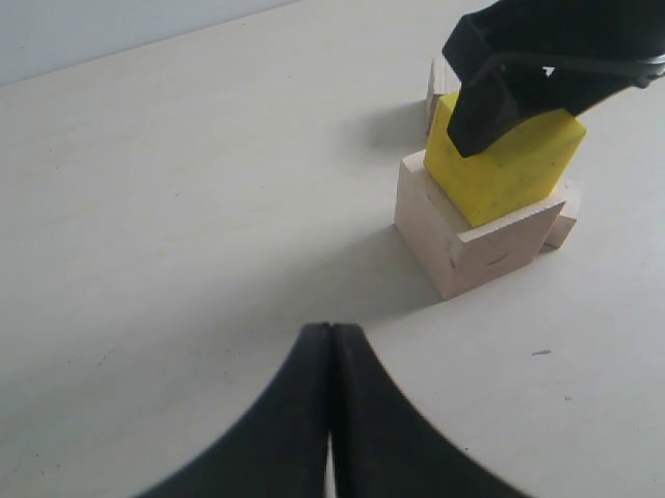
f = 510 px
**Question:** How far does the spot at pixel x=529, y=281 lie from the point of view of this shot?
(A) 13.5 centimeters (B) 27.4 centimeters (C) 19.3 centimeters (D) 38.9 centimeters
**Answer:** D

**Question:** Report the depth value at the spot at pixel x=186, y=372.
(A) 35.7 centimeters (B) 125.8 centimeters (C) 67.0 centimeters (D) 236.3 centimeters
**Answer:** A

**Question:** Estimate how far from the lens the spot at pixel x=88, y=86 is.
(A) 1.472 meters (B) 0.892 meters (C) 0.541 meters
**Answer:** C

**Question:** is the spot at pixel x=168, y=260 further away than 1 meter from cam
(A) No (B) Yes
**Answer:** A

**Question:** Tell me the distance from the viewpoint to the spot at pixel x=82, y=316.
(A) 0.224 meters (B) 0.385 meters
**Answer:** B

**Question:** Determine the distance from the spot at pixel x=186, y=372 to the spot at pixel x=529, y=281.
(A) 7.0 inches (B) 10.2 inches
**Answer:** B

